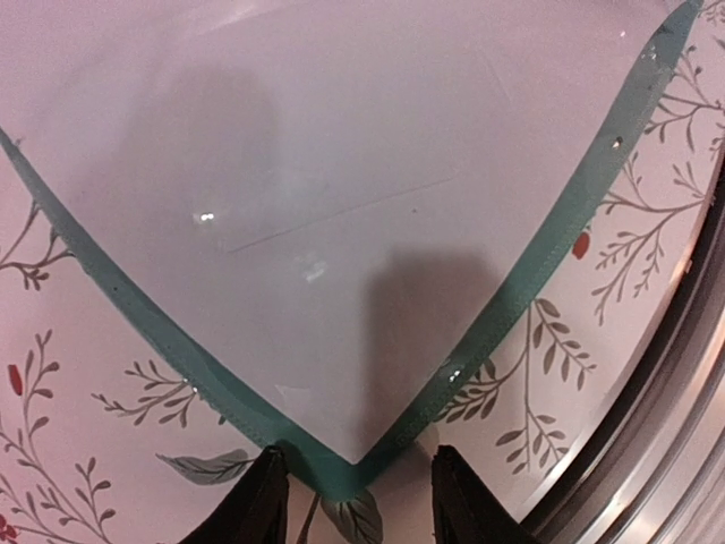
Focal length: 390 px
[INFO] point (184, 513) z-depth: 0.093 m
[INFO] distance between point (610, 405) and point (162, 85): 0.170 m
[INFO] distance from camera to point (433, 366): 0.097 m
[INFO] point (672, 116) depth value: 0.103 m
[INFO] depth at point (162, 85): 0.099 m
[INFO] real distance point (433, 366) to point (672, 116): 0.127 m
